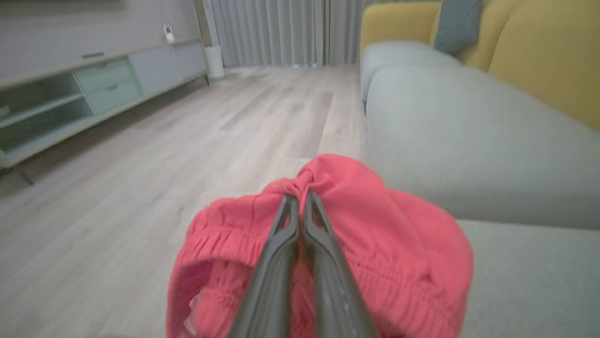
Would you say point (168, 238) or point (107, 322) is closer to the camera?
point (107, 322)

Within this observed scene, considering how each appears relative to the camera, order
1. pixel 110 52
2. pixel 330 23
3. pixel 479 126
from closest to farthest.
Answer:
1. pixel 479 126
2. pixel 110 52
3. pixel 330 23

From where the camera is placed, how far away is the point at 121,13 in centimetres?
192.6

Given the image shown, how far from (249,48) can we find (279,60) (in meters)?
0.501

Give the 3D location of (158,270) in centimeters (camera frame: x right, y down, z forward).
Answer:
(-45.6, 29.2, 72.4)

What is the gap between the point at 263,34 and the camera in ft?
10.833

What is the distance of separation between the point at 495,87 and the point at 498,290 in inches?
36.98

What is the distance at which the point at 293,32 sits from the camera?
320.6 centimetres

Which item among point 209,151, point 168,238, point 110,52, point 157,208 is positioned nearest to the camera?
point 168,238

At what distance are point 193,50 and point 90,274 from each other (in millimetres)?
2404

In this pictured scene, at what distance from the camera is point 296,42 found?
10.705 ft

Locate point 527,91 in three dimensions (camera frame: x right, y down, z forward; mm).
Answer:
(936, -364, 898)

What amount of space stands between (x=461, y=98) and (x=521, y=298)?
2.311 ft

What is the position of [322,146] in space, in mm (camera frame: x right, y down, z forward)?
(125, -186, 1305)

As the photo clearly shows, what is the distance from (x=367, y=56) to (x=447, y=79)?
1061 mm

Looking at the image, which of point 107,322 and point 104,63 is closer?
point 107,322

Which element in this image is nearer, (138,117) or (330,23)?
(138,117)

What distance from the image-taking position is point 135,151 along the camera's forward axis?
1.434m

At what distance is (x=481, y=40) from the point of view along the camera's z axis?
4.095ft

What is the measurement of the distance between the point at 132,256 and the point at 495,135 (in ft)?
3.692

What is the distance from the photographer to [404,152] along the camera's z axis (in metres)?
0.556

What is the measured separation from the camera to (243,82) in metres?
2.717

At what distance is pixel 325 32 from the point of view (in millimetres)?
3151
